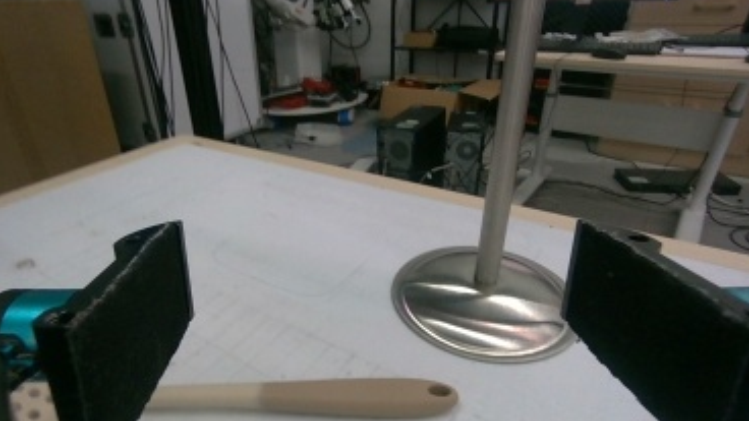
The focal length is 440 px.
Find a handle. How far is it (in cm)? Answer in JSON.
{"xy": [355, 397], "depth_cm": 26.3}
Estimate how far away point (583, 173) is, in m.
2.11
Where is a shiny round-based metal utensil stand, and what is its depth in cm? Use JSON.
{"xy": [501, 326], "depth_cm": 31.8}
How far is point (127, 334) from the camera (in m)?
0.07
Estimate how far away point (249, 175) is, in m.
0.62
